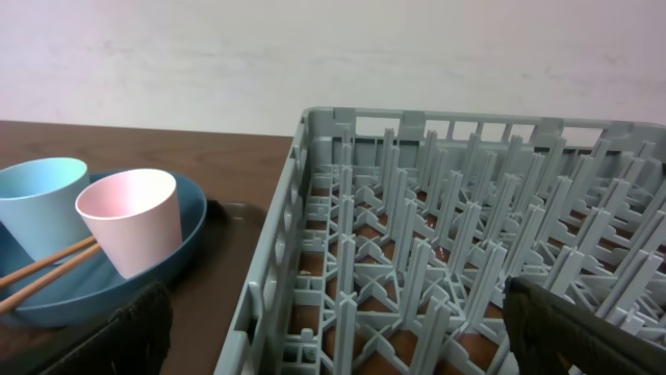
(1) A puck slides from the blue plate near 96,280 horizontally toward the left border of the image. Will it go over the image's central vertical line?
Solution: no
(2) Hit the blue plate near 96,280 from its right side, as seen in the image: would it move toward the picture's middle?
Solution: no
